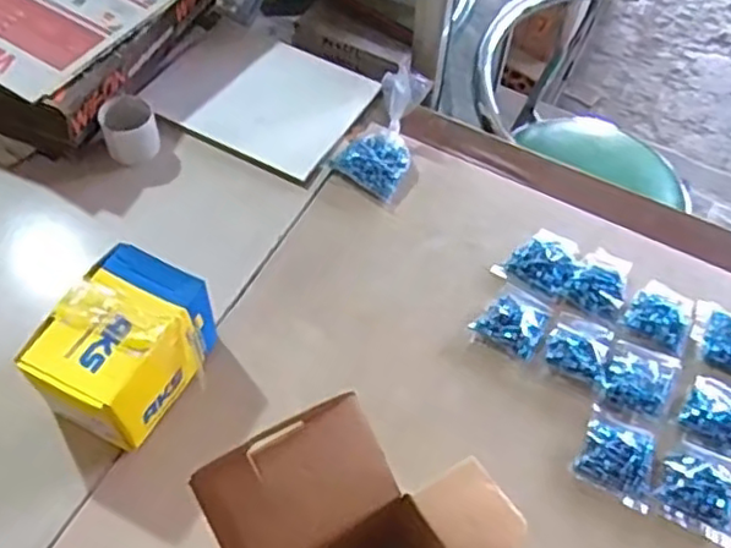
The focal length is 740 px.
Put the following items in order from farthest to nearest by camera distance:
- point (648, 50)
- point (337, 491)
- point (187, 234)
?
point (648, 50), point (187, 234), point (337, 491)

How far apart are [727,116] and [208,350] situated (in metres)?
2.181

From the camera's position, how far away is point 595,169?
133.9cm

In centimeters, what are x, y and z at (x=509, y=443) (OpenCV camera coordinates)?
(13.7, 16.1, 70.4)

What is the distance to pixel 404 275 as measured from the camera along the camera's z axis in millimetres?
798

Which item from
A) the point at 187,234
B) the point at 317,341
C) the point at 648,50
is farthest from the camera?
the point at 648,50

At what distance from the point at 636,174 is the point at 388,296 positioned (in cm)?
74.6

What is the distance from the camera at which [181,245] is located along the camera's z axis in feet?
2.677

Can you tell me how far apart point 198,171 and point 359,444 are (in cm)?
44.5

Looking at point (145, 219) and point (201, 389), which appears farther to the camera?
point (145, 219)

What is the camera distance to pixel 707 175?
6.843 feet

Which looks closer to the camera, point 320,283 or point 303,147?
point 320,283

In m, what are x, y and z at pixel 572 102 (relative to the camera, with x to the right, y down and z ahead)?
(0.672, -0.559, 2.401)

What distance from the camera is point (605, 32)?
8.477ft

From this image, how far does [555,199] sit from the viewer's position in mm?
910

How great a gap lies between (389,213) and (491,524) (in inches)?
15.46

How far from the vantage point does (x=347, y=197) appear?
33.75 inches

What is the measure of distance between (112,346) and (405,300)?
29.8 cm

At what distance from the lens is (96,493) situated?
666 millimetres

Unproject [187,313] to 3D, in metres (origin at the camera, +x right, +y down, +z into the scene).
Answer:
(-0.160, 0.036, 0.671)

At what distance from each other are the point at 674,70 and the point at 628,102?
0.852 ft

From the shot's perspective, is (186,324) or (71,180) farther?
(71,180)

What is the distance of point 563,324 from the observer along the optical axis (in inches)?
30.00
